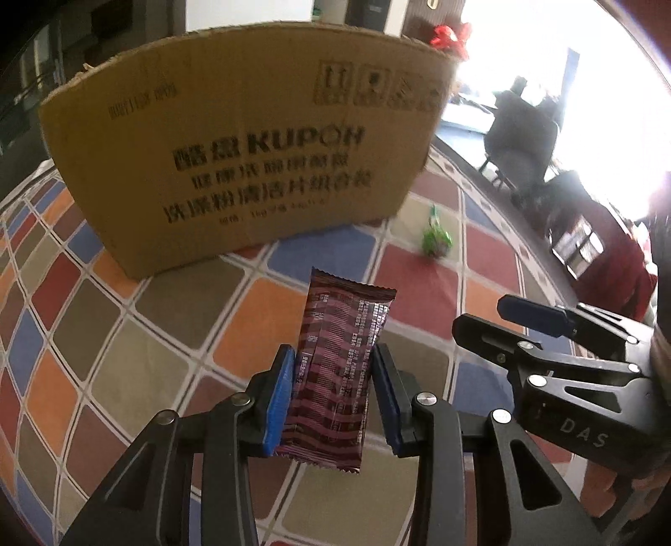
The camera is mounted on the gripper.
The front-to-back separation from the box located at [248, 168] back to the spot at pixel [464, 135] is 215.7 centimetres.
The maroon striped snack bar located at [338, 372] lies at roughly 11.6 centimetres from the camera.
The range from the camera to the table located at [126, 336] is 13.5 centimetres.
